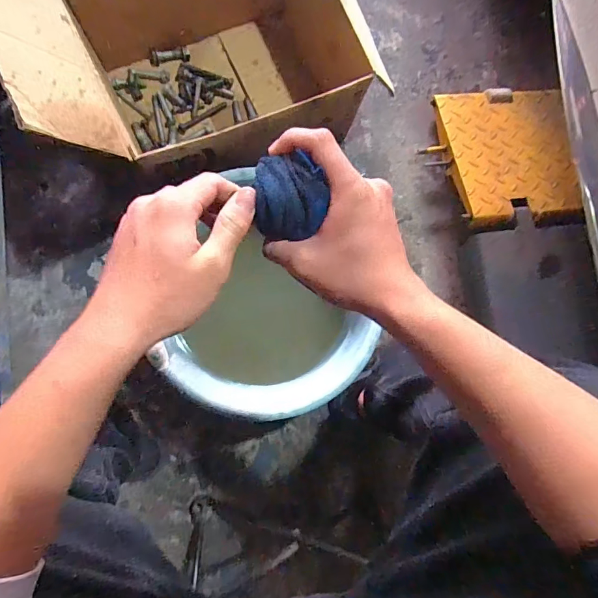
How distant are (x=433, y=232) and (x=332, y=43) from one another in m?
0.407

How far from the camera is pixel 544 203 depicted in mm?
791

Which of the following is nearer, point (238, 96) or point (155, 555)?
point (155, 555)

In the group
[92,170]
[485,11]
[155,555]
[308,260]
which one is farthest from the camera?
[485,11]

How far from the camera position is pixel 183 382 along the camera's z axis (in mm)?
614

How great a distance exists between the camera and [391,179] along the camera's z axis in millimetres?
869

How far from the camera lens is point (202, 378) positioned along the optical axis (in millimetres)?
649

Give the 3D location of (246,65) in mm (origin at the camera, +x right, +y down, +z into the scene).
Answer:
(-108, -481, 852)

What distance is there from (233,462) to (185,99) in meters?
0.712

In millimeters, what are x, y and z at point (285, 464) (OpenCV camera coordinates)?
(-26, 318, 796)

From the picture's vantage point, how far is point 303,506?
78.2cm

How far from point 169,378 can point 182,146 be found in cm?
34.6

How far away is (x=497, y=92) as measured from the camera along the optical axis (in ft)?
2.926

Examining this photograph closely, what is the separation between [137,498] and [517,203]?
0.887m

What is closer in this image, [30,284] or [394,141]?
[30,284]

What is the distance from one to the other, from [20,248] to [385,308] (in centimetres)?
75.8

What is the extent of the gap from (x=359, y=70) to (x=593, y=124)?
0.416 metres

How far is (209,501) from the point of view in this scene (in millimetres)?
759

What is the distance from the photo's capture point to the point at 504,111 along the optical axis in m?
0.893

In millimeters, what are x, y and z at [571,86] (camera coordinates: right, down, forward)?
(489, -380, 742)

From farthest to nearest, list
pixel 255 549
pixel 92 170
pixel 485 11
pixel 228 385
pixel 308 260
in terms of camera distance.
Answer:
pixel 485 11
pixel 92 170
pixel 255 549
pixel 228 385
pixel 308 260

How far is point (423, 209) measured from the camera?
866 millimetres

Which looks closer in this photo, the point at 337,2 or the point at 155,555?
the point at 155,555
